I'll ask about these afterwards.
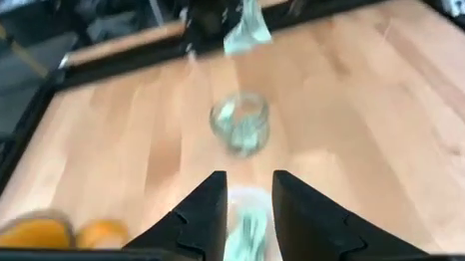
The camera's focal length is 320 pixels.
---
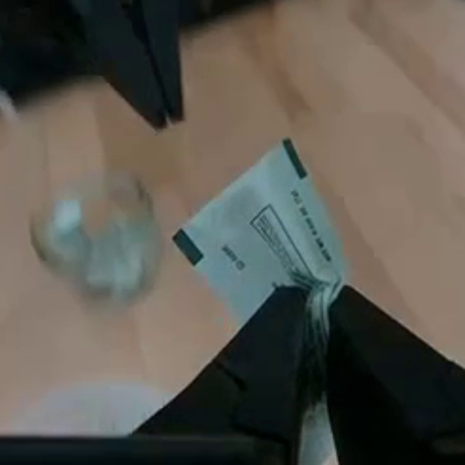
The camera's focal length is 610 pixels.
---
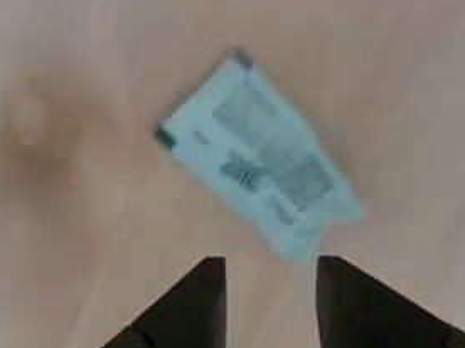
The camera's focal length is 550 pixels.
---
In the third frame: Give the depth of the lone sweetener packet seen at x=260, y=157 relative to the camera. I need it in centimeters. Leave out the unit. 16.4
